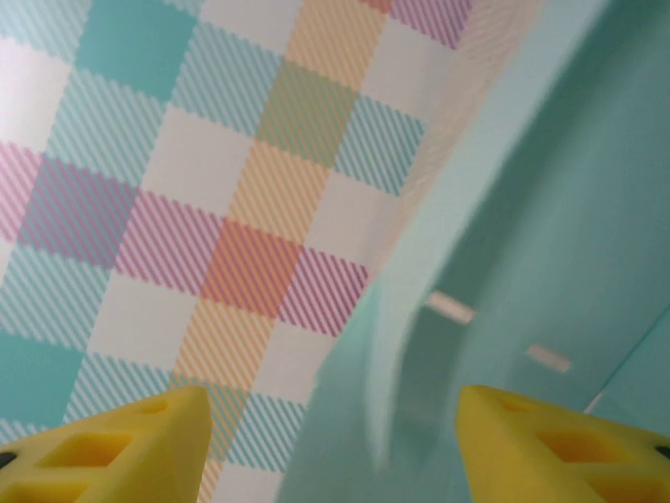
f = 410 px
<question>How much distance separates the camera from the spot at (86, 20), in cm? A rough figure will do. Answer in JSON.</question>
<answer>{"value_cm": 38}</answer>
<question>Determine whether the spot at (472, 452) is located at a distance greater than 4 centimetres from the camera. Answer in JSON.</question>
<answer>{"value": true}</answer>
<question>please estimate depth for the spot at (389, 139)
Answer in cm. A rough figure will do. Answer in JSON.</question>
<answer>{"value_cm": 46}</answer>
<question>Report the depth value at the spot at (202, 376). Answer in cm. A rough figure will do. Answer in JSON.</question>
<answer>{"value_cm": 45}</answer>
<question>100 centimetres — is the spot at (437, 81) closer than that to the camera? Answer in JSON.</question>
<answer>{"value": true}</answer>
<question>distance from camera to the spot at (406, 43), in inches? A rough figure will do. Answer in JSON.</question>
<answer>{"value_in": 18}</answer>
